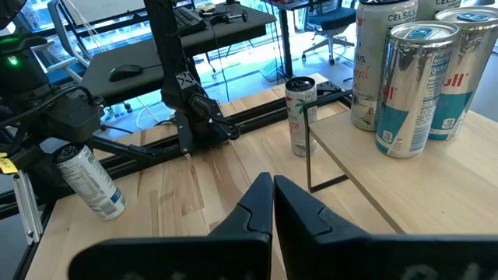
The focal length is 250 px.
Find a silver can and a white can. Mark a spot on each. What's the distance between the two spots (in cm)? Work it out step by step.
Silver can: at (421, 43), depth ≈ 21.5 cm
White can: at (85, 176), depth ≈ 41.9 cm
Difference in the image plane ≈ 45.0 cm
Depth difference = 41.9 - 21.5 = 20.4 cm
Total distance = √(difference in the image plane² + depth difference²) = √(45.0² + 20.4²) = 49.4 cm
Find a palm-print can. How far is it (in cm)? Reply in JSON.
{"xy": [299, 85], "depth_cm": 45.3}
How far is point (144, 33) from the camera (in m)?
2.987
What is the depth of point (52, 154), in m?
0.412
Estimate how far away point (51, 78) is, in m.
2.394
